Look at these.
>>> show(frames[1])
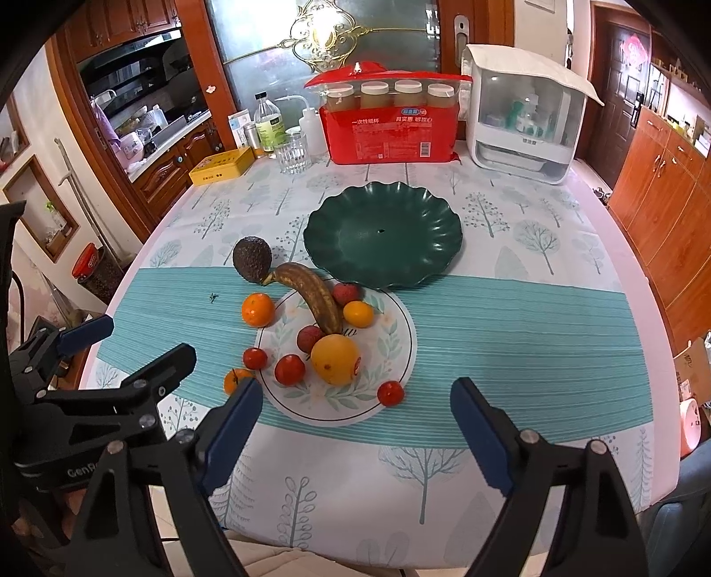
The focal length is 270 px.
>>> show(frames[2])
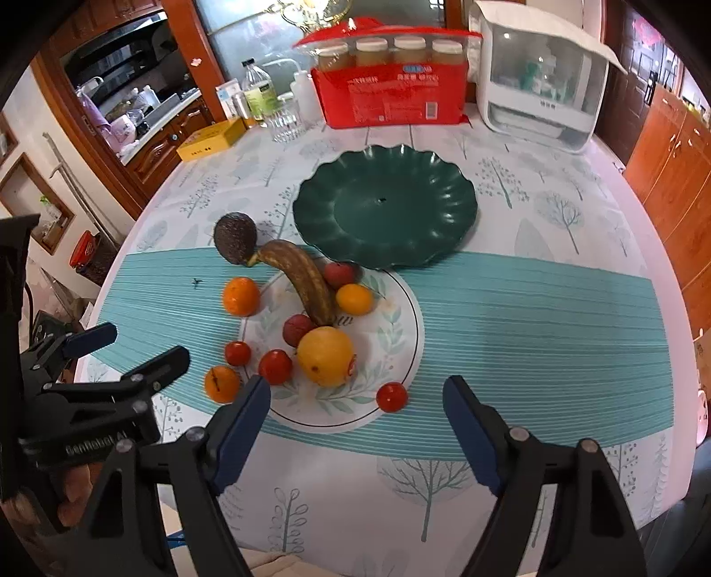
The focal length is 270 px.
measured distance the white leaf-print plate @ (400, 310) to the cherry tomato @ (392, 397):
9.6 centimetres.
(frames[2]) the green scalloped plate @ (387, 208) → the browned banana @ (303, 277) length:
15.2 centimetres.
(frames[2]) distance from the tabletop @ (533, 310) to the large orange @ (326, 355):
22.9 centimetres.
